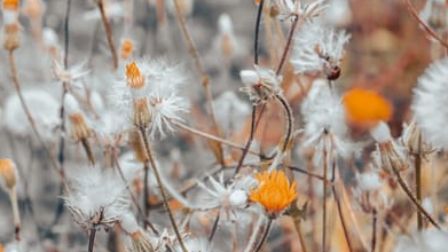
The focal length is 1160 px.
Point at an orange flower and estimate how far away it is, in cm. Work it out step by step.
Pixel: (274, 191)
Endpoints: (258, 186), (295, 198)
Apparent span = √((295 − 258)² + (198 − 186)²) = 39 px
Real span ≈ 1.4 cm
Depth = focal length × real span / apparent span = 1160 × 1.4 / 39 = 41.6 cm
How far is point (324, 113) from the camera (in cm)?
47.4
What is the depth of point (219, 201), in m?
0.471
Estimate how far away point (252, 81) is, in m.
0.455
